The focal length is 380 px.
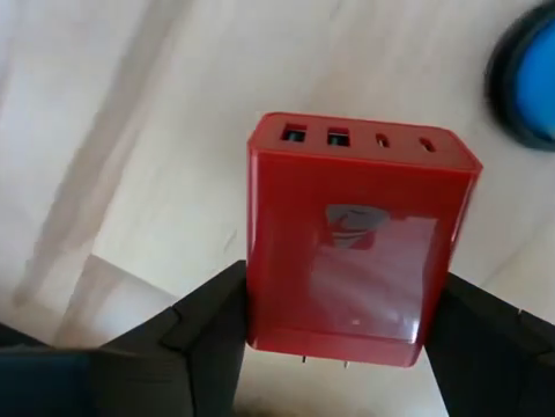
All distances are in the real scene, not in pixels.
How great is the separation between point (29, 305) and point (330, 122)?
162 millimetres

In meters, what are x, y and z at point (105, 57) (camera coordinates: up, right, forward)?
(0.051, -0.058, 0.129)

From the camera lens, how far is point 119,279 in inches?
6.36

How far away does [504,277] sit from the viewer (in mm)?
142

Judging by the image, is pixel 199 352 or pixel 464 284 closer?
pixel 199 352

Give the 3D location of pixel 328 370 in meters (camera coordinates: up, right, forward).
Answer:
(-0.074, 0.024, 0.169)

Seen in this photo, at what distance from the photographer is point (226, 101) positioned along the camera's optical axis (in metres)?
0.130

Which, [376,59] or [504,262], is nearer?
[376,59]

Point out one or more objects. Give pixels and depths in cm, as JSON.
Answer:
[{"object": "red charger block", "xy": [353, 254], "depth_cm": 7.8}]

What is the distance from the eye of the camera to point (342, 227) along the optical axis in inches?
2.96

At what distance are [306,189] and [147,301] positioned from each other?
0.392ft

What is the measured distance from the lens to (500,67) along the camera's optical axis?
0.115m

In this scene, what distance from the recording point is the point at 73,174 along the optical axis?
145 millimetres

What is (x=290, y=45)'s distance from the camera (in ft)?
0.397

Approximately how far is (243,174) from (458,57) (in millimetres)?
82

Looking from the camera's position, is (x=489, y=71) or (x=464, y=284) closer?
(x=464, y=284)

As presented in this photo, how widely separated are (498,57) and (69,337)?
207 mm

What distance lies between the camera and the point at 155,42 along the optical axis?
125 mm
